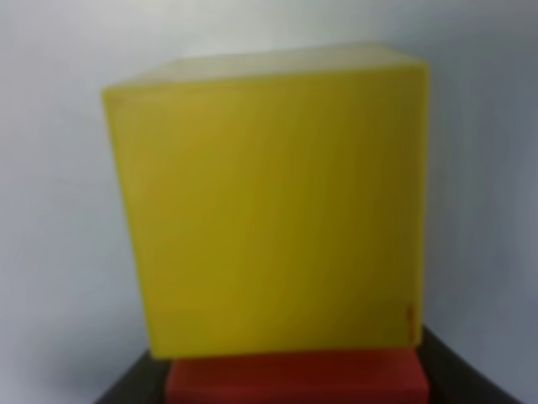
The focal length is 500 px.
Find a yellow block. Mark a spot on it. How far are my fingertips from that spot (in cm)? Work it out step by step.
Where the fingertips would meet: pixel (286, 335), depth ~ 12.0 cm
Yellow block: pixel (271, 167), depth ~ 8.1 cm
Forward = object depth - fingertip depth = 8.1 - 12.0 = -3.9 cm
Right of the fingertips ~ -0.4 cm
Down from the fingertips ~ -3.7 cm
Straight-line distance = sqrt(forward**2 + right**2 + down**2) = sqrt((-3.9)**2 + (-0.4)**2 + (-3.7)**2) = 5.4 cm
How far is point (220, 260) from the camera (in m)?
0.087
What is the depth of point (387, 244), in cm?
8.6
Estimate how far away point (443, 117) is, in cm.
12.6
